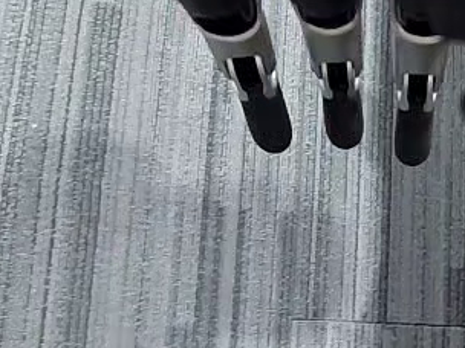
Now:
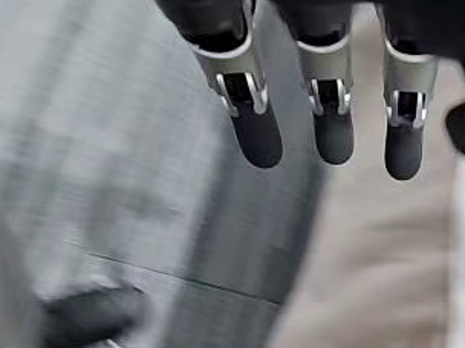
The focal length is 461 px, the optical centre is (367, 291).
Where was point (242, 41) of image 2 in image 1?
on the gripper
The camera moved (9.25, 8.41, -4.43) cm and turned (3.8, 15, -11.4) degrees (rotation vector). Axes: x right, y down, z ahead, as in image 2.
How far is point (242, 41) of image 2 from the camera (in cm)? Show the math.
Match in image 1: it moves with the camera, so can't triangulate
Depth by eye ≈ 12.1 cm
